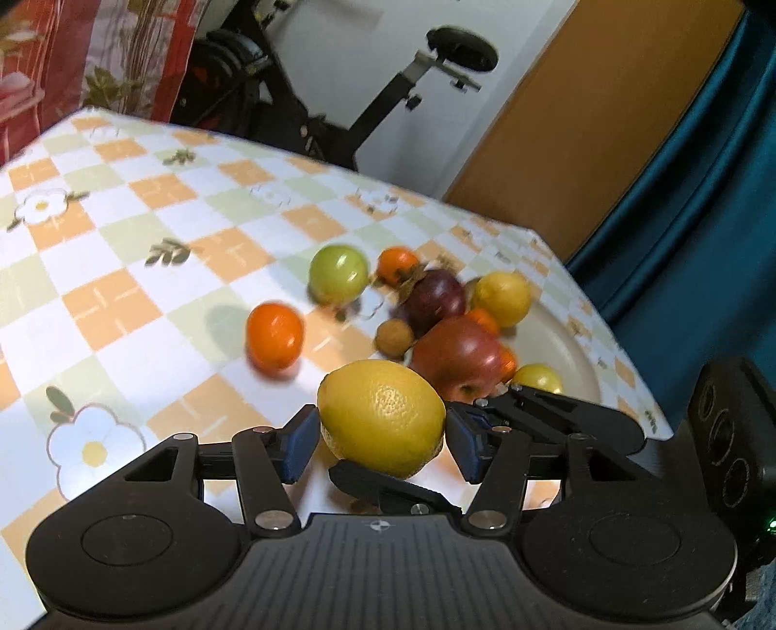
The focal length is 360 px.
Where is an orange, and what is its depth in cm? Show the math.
Location: (273, 326)
Opposite edges: (246, 338), (303, 338)
Apparent size = 303 - 246 = 57 px
Real size ~ 3.4 cm
Distance = focal length * real size / apparent size = 360 * 3.4 / 57 = 21.5 cm
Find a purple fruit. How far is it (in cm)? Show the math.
Location: (437, 298)
Opposite edges: (405, 313), (460, 284)
Apparent size = sqrt((460 - 405)**2 + (313 - 284)**2) = 62 px
Real size ~ 5.0 cm
Distance = focal length * real size / apparent size = 360 * 5.0 / 62 = 29.0 cm
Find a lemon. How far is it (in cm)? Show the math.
Location: (381, 416)
Opposite edges: (363, 465), (398, 363)
Apparent size = sqrt((398 - 363)**2 + (465 - 363)**2) = 108 px
Real size ~ 4.5 cm
Distance = focal length * real size / apparent size = 360 * 4.5 / 108 = 15.0 cm
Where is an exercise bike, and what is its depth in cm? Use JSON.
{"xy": [230, 62], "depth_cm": 81.6}
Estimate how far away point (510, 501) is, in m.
0.065
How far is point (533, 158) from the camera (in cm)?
63.2
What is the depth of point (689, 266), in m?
0.484
